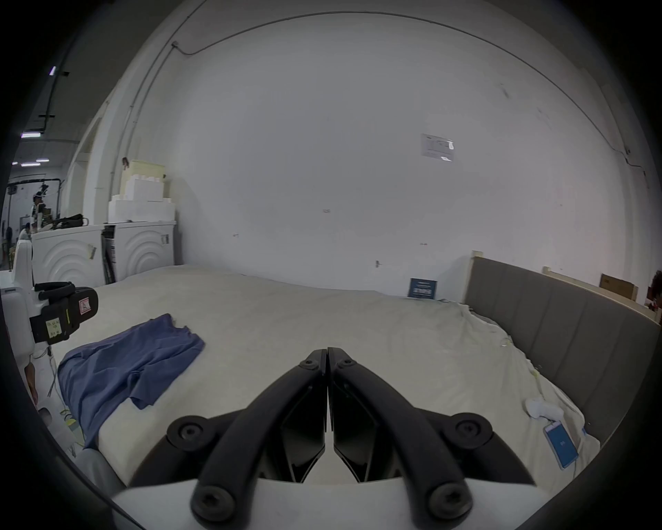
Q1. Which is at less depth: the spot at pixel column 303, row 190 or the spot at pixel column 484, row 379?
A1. The spot at pixel column 484, row 379

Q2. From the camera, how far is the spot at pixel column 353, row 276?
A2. About 119.4 centimeters

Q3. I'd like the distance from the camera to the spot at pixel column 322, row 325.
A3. About 68.8 centimeters

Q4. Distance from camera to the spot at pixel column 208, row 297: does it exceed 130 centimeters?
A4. No

